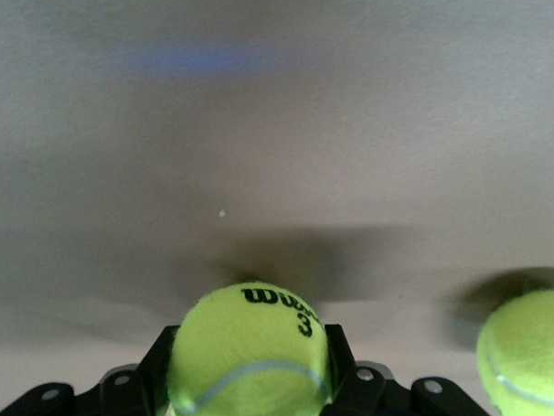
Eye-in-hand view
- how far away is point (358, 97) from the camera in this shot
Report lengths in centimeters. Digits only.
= 10.7
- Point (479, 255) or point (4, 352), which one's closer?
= point (479, 255)
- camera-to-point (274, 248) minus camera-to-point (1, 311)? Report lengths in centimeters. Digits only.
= -2.8
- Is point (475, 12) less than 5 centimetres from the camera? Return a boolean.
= False
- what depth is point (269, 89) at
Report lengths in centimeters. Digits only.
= 10.6
